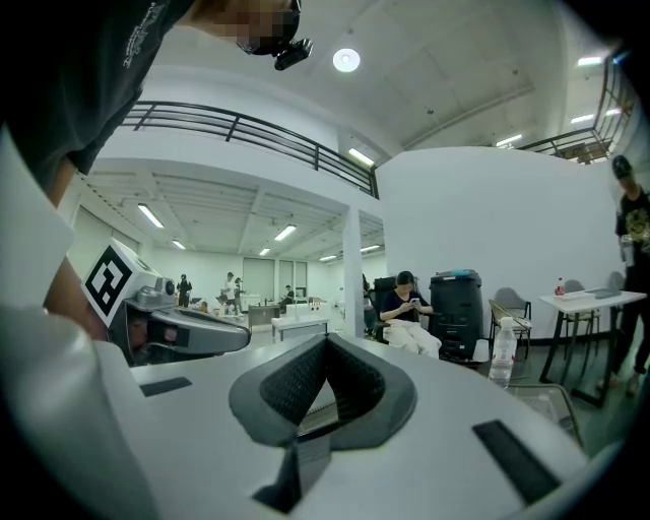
Along the camera's viewing axis, the surface at [407, 180] is 2.6m out.
From where the picture was taken, the surface at [190, 259] is about 4.5m away.
As the crow flies, the surface at [409, 164] to the surface at [407, 180] is 0.4m.
In camera coordinates, the surface at [409, 164] has a depth of 2.6m.
From where the picture was taken, the surface at [351, 140] is about 4.7m away.
